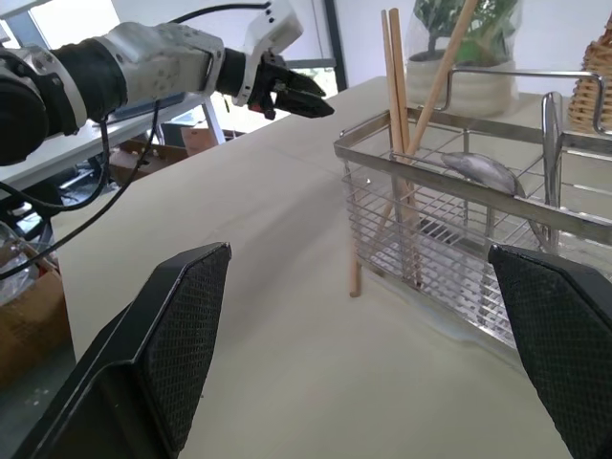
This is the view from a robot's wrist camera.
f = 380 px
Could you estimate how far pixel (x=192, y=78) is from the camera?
0.367 meters
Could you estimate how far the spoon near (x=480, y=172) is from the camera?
0.210 meters
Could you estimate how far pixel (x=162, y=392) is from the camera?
0.062 meters
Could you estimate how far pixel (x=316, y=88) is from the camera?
0.441 meters
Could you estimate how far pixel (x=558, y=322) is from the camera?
0.073 meters
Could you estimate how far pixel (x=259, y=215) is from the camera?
0.505 meters
